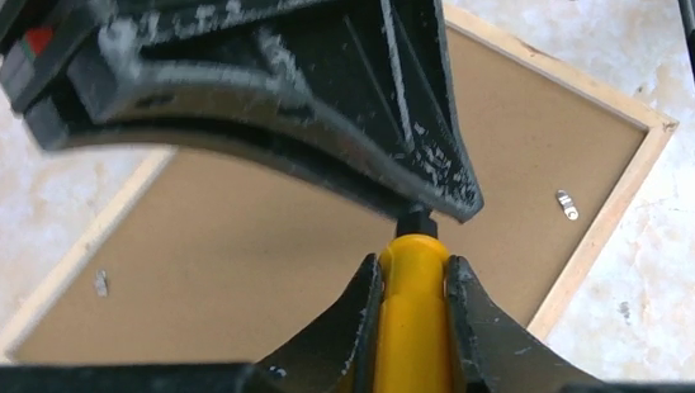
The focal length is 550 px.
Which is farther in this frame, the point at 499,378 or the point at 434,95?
the point at 434,95

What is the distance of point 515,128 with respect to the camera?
42.1cm

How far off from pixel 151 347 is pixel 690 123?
444 millimetres

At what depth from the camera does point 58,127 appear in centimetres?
13.1

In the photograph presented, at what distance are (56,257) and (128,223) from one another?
0.07 m

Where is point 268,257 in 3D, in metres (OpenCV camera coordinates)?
(-0.059, 0.047, 0.428)

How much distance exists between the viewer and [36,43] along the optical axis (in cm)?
12.0

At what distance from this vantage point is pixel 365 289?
0.379 ft

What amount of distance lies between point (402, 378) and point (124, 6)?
0.279 ft

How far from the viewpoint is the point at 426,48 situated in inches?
6.65

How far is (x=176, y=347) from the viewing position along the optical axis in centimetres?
42.1

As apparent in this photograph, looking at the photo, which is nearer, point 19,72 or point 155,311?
point 19,72

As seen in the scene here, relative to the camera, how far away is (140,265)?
1.475 ft

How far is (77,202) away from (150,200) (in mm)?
70

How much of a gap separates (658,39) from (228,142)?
405 mm

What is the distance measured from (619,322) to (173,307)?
328mm

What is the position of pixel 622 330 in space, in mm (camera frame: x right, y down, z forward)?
(191, 94, 360)

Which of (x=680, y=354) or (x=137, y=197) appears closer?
(x=680, y=354)

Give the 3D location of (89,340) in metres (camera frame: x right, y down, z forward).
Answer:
(-0.193, 0.109, 0.440)

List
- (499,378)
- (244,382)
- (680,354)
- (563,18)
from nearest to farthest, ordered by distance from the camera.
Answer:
(244,382) → (499,378) → (680,354) → (563,18)

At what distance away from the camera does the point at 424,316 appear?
117 mm

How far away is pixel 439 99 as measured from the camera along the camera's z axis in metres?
0.17

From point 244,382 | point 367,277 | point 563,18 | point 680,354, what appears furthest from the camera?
point 563,18
